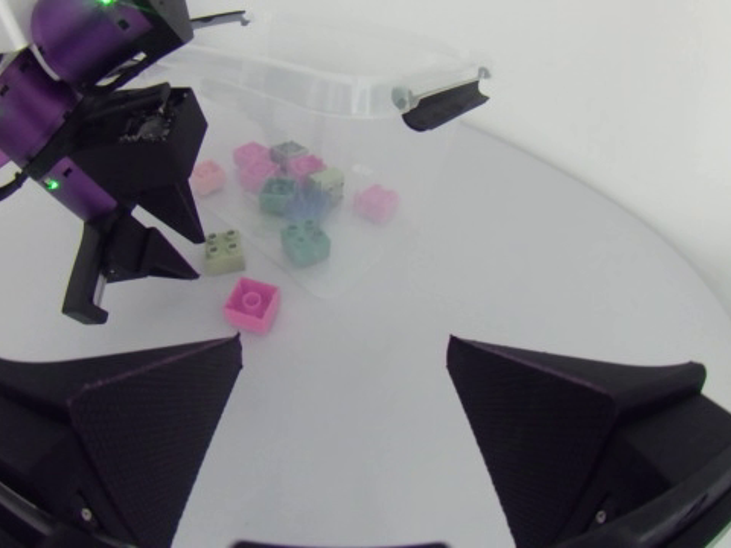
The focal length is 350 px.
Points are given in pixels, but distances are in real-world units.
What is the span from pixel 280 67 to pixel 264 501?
229 millimetres

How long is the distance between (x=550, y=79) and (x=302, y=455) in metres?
0.58

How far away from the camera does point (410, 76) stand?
0.14 meters

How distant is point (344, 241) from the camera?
12.45 inches

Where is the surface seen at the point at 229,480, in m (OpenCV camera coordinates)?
(-0.080, 0.125, 0.170)

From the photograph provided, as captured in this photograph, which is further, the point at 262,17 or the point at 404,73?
the point at 262,17

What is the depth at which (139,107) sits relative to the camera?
11.6 cm

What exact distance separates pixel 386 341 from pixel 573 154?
46.9 cm

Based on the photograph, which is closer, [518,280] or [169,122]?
[169,122]

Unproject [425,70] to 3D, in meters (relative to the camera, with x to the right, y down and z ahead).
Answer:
(0.031, -0.101, 0.151)

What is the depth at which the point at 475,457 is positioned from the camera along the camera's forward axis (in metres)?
0.20

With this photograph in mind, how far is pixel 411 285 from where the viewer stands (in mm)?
292

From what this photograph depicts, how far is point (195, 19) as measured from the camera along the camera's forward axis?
250mm

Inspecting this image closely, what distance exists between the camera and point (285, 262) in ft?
0.95

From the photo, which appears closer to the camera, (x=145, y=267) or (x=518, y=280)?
(x=145, y=267)

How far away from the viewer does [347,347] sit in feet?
0.80

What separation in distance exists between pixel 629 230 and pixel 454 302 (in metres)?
0.37
